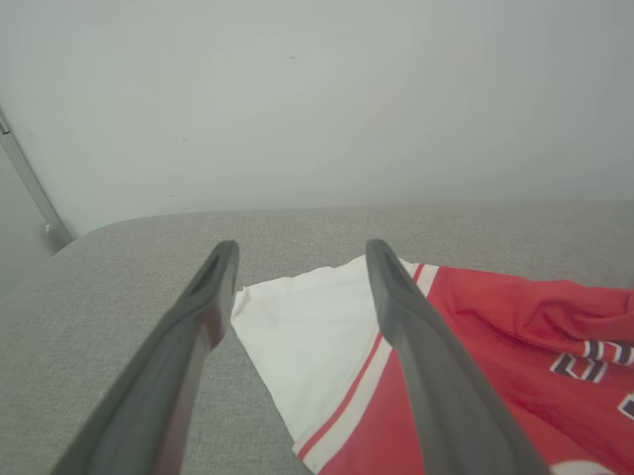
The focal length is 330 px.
the wall located at (356, 99) camera depth: 20.3 inches
pixel (338, 21) depth from viewpoint: 18.1 inches
pixel (499, 99) distance to camera: 19.7 inches
closer to viewer pixel (352, 25) vs pixel (21, 111): Pixel (352, 25)
estimated depth of pixel (122, 27): 18.9 inches
nearer item, pixel (605, 66) vs pixel (12, 167): Pixel (605, 66)
3D dist pixel (21, 111) to the wall located at (356, 99): 23.9 inches
